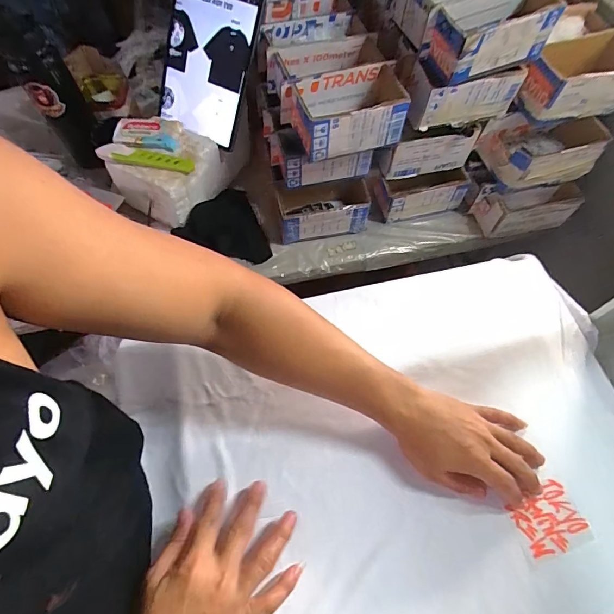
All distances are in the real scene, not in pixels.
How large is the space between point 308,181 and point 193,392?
0.405 metres

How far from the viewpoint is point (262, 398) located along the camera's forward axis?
0.455m

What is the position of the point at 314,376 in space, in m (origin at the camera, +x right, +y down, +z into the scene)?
(0.007, 0.067, 0.370)

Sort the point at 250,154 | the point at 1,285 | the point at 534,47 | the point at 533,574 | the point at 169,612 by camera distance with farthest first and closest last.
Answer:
the point at 250,154
the point at 534,47
the point at 533,574
the point at 169,612
the point at 1,285

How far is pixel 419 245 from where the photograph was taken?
2.390ft

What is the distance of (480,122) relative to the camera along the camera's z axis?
639mm

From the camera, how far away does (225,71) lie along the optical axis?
2.258 ft

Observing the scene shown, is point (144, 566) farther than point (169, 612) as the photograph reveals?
Yes

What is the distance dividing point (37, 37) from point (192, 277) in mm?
613

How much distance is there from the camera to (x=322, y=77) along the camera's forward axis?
57.4 cm

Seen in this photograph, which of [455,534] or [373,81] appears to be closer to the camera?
[455,534]

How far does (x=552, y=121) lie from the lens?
64.0 centimetres

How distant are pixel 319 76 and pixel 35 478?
58.4cm

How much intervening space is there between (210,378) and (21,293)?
280 mm

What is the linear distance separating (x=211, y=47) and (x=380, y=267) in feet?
1.601

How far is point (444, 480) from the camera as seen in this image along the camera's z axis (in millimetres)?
397

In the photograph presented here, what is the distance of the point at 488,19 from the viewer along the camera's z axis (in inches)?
21.82

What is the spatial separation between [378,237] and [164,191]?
383 mm

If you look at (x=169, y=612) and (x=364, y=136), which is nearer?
(x=169, y=612)

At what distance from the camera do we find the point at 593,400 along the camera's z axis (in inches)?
18.01

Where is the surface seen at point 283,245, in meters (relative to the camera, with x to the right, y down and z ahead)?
(-0.042, -0.112, 0.714)

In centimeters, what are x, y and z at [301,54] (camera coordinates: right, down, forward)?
(-0.9, -40.3, 61.9)

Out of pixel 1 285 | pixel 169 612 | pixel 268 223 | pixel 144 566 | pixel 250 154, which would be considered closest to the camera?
pixel 1 285
